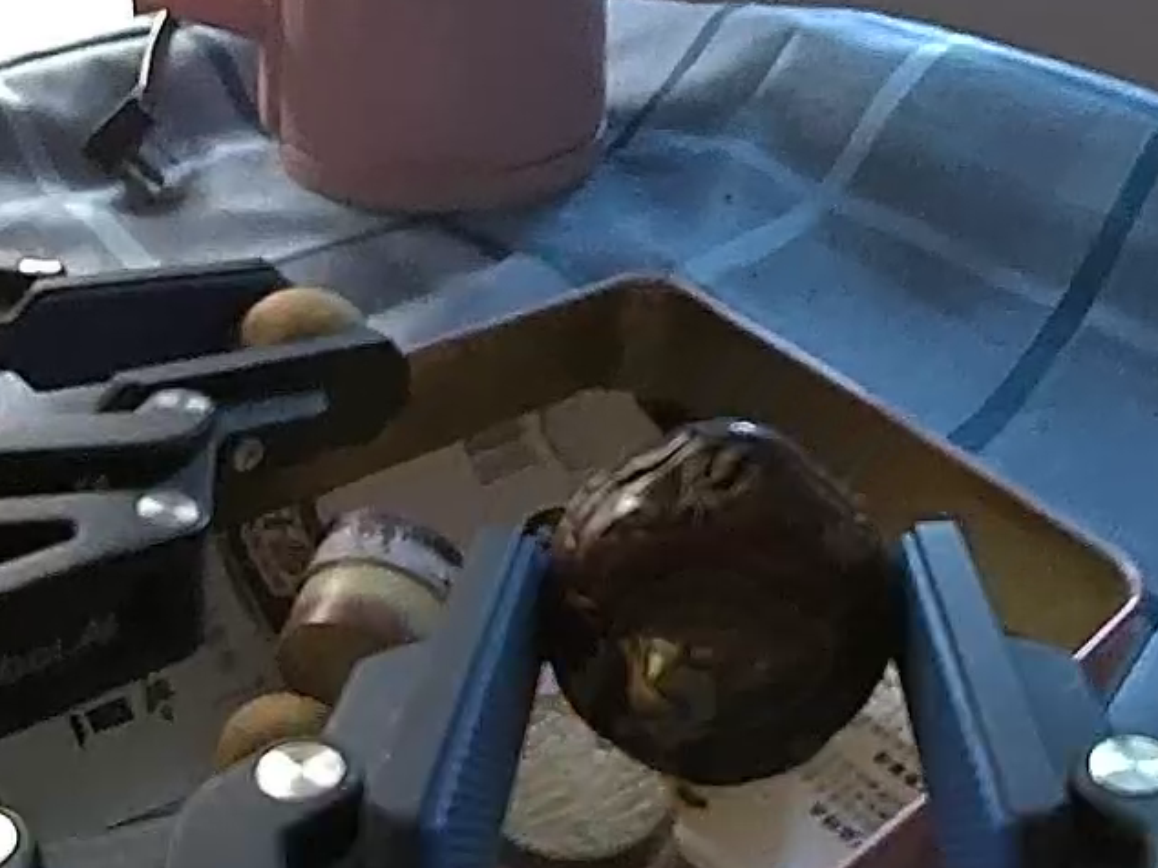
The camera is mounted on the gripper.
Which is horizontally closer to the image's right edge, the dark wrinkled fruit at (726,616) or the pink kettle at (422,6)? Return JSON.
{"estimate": "the dark wrinkled fruit"}
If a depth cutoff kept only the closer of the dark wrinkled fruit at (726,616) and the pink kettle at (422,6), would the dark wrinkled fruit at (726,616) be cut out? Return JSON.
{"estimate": "no"}
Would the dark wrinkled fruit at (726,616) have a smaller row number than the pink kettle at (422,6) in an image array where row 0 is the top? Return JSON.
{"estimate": "no"}
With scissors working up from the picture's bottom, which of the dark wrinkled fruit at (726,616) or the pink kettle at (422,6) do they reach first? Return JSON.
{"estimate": "the dark wrinkled fruit"}
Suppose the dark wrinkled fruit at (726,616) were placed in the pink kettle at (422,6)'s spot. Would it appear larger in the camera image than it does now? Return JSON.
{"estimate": "no"}
